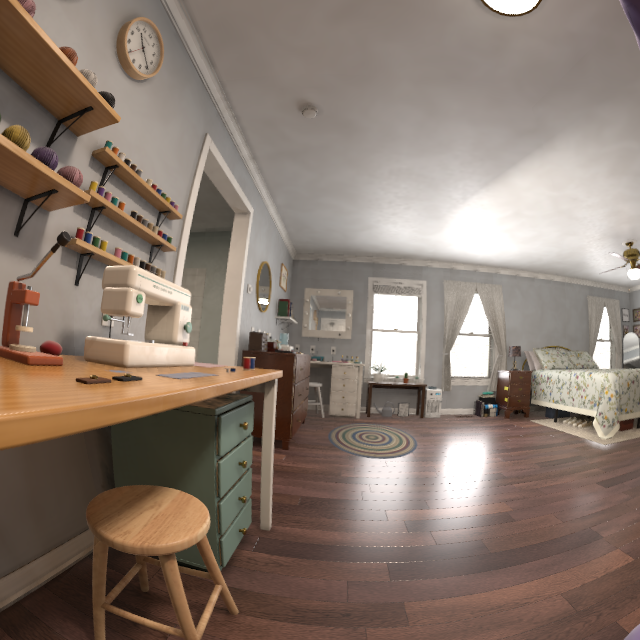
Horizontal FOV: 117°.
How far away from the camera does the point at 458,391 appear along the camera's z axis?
179.32 inches

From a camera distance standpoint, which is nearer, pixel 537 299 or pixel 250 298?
pixel 250 298

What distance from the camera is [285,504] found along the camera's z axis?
1.491 metres

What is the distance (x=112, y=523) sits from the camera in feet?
1.449

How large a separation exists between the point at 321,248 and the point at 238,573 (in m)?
4.306

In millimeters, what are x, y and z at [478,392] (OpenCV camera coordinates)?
(2559, 1170, 4524)

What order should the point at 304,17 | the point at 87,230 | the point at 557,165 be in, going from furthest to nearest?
the point at 557,165 > the point at 304,17 > the point at 87,230

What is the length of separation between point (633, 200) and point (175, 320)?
3943 millimetres

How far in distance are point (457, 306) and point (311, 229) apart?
2.597 m

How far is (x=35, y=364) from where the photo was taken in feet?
1.364

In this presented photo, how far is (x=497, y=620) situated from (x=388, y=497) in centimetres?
110.7

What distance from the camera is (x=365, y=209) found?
128.52 inches

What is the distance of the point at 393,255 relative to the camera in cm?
471.0

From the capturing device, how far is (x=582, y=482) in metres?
1.405

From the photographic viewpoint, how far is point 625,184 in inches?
66.81

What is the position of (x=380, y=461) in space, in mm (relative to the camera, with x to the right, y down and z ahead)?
(487, 1139, 2315)

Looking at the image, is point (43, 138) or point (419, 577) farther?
point (419, 577)

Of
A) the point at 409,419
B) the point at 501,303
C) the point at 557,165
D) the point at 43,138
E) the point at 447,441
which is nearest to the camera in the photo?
the point at 43,138

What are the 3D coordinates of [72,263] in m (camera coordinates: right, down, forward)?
(-0.815, -0.186, 0.795)

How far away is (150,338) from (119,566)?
0.864m

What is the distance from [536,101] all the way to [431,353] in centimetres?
388.1

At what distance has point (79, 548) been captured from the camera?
670 mm

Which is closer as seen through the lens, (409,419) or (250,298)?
(250,298)
